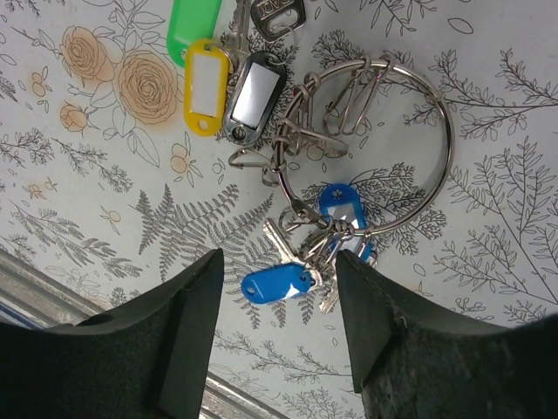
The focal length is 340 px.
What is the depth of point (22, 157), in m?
0.23
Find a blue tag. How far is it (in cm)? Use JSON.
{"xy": [274, 284], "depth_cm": 21.5}
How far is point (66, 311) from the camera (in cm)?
28.4
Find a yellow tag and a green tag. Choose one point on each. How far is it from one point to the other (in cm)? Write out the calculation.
Yellow tag: pixel (207, 63), depth ≈ 16.7 cm
Green tag: pixel (194, 17), depth ≈ 16.3 cm
Offset in the image plane ≈ 2.2 cm
Depth offset = 16.7 − 16.3 = 0.4 cm
Total distance = √(offset in the image plane² + depth offset²) = √(2.2² + 0.4²) = 2.2 cm
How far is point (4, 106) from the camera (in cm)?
21.5
